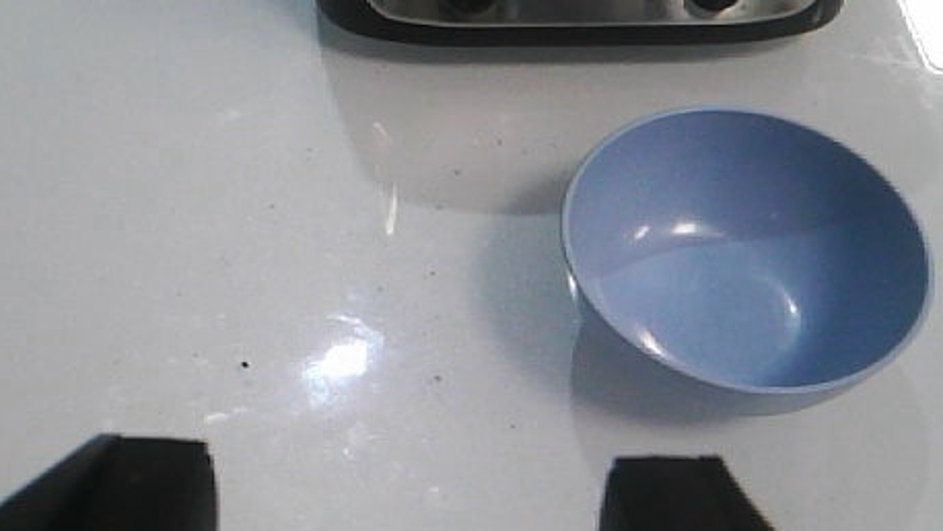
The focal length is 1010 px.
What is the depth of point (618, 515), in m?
0.102
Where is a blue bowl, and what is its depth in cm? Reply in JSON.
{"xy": [750, 254], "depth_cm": 43.3}
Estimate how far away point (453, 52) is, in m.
0.517
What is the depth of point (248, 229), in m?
0.451
